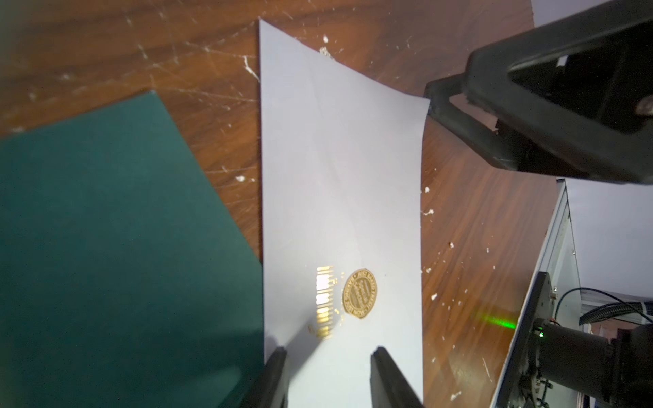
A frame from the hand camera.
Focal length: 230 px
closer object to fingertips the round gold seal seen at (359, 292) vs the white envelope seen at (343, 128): The round gold seal.
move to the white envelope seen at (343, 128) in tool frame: Right: 8 mm / up: 76 mm / forward: 57 mm.
